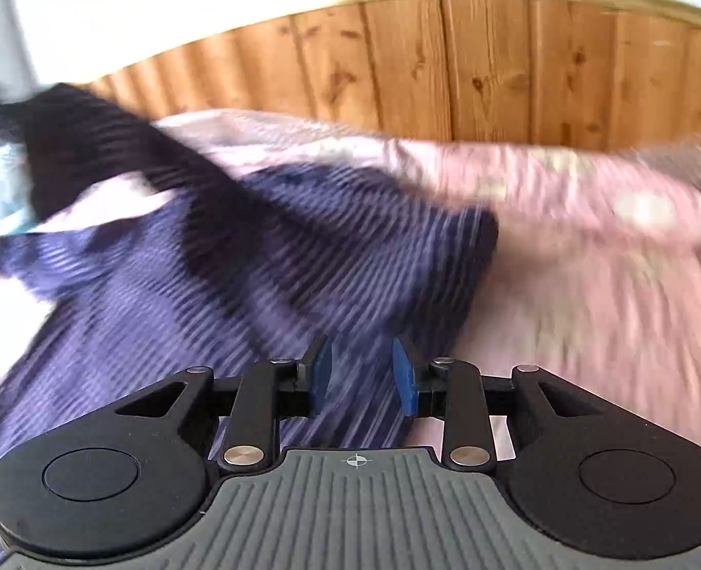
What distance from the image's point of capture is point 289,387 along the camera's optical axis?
91 mm

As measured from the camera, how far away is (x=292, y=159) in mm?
437

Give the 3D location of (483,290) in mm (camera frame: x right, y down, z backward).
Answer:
(99, 5, -273)

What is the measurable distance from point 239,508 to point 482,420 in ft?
0.159

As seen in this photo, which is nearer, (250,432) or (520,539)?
(520,539)

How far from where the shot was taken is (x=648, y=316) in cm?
21.9

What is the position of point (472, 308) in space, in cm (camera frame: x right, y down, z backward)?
(8.7, 1.7, -26.2)

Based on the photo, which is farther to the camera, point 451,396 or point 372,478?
point 451,396

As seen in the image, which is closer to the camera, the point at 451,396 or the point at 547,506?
the point at 547,506

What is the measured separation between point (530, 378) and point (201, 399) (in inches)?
3.09

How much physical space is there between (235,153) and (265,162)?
0.210 feet

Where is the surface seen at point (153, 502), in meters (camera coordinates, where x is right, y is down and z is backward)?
(-0.030, 0.033, -0.045)

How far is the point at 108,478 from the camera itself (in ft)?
0.157

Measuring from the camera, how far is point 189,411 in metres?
0.072

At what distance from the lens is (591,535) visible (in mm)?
37

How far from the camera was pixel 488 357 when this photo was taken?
23.1cm

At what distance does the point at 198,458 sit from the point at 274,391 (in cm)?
2.9

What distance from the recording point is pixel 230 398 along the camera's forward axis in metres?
0.088

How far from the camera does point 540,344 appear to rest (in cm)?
22.8

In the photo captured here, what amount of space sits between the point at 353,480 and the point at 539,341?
0.709ft
